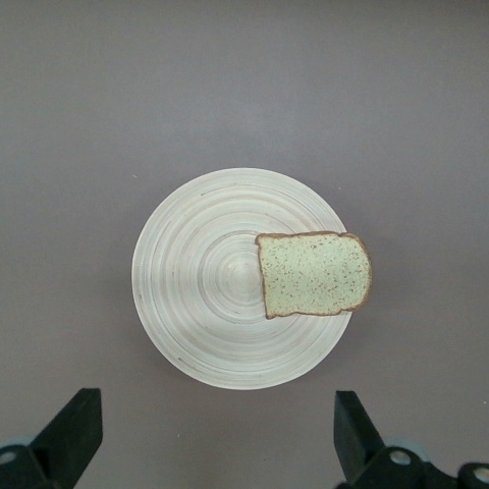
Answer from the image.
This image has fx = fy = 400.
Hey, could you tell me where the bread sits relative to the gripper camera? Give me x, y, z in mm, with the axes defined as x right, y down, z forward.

94, 33, 509

